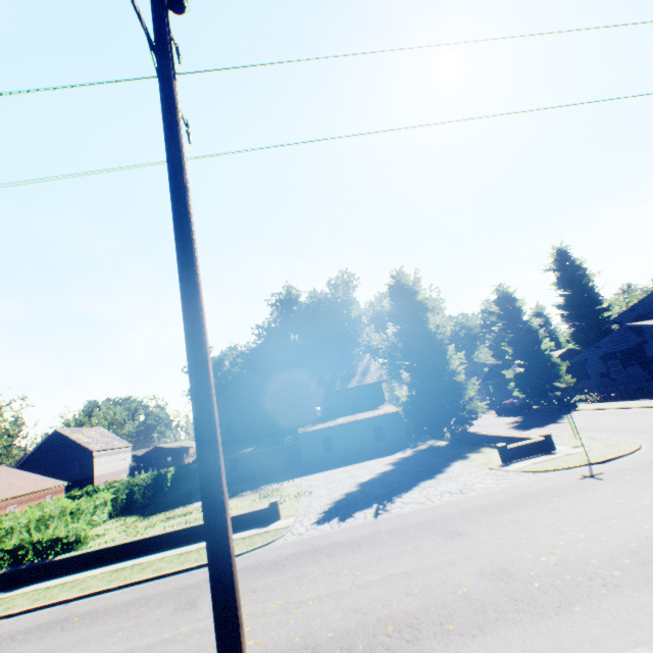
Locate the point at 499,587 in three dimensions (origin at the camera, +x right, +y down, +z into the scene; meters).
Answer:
(3.71, 5.59, 7.00)

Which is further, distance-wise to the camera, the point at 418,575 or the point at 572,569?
the point at 418,575

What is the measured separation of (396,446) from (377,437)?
1.97 meters

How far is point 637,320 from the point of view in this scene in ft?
130

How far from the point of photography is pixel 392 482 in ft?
60.8

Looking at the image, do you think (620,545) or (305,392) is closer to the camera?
(620,545)

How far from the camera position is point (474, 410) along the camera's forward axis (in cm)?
2639

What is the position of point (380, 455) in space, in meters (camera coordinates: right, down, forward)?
(4.85, 11.68, 29.55)

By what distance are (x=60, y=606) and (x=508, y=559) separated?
14716 millimetres

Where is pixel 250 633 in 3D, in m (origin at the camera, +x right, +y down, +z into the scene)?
(-1.71, 6.90, 7.35)

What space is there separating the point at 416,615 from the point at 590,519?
234 inches

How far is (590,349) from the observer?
115 ft

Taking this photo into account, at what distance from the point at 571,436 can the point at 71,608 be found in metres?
24.8

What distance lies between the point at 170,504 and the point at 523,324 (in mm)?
42789

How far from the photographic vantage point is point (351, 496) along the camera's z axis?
1741 centimetres

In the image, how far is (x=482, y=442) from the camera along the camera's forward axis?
78.3 feet

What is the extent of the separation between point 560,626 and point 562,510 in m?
5.45

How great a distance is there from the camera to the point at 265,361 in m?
51.8

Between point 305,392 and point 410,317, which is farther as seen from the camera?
point 305,392

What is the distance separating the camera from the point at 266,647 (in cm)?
675

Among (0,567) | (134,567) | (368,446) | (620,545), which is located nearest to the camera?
(620,545)

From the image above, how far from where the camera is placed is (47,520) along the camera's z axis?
20.5 m

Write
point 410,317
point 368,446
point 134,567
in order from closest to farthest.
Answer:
point 134,567 < point 410,317 < point 368,446
